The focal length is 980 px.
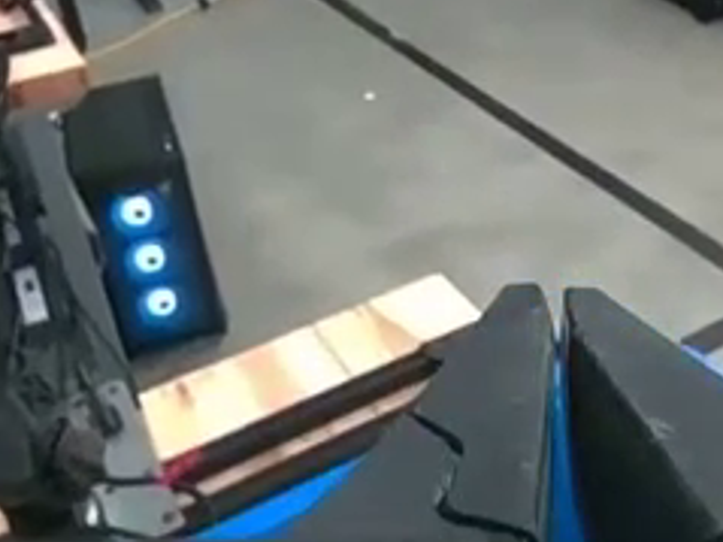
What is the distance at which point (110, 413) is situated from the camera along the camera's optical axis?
0.797 metres

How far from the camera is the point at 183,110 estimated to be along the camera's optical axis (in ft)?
11.600

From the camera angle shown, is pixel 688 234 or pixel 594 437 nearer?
pixel 594 437

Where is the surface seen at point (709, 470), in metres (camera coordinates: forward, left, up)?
(0.065, -0.023, -0.013)

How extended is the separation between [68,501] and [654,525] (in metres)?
0.702

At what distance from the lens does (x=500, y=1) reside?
3.972 m

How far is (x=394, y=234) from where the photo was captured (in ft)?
8.918

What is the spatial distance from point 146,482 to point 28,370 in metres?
0.141

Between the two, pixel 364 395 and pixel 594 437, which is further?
pixel 364 395

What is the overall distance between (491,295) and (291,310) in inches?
19.55

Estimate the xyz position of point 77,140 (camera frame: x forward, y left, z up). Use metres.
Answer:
(2.213, 0.611, 0.289)

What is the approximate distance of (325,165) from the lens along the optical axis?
3.072m

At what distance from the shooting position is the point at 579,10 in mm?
3773

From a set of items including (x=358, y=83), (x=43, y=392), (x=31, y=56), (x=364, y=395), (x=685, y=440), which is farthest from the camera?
(x=358, y=83)

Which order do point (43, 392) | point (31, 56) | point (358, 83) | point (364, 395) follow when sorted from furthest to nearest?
point (358, 83) → point (31, 56) → point (364, 395) → point (43, 392)

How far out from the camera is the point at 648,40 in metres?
3.476

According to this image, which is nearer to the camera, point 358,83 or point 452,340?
point 452,340

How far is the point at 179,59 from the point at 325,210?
138.9cm

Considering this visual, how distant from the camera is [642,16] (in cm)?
366.2

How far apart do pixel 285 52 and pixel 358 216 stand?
1254 mm

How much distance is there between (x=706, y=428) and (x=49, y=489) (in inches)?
27.04

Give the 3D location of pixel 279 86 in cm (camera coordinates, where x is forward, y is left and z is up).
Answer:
(359.8, 29.0, 67.6)

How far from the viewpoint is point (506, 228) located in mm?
2649
